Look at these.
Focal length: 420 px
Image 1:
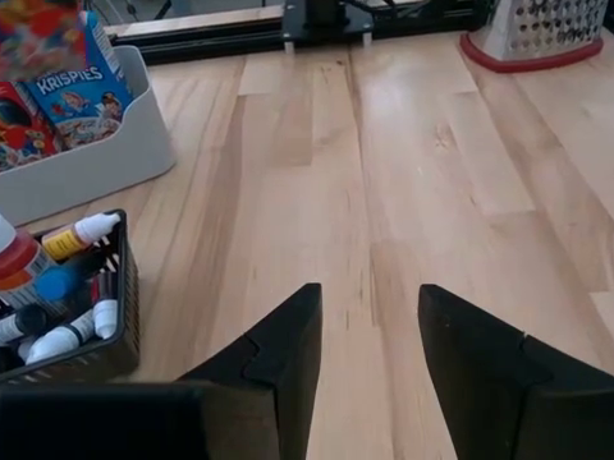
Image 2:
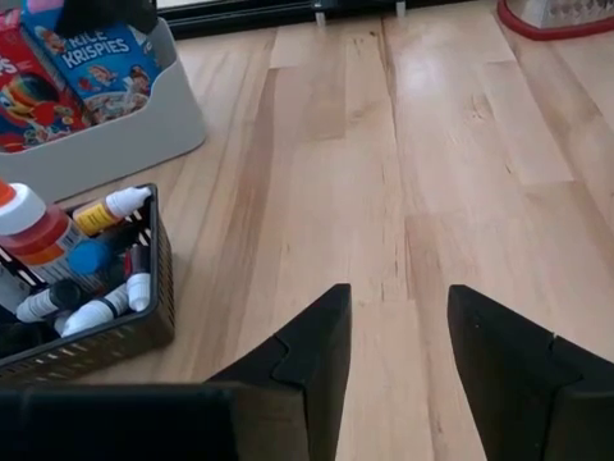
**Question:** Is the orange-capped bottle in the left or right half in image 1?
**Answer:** Left

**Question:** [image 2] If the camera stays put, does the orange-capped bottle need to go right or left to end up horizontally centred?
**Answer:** Right

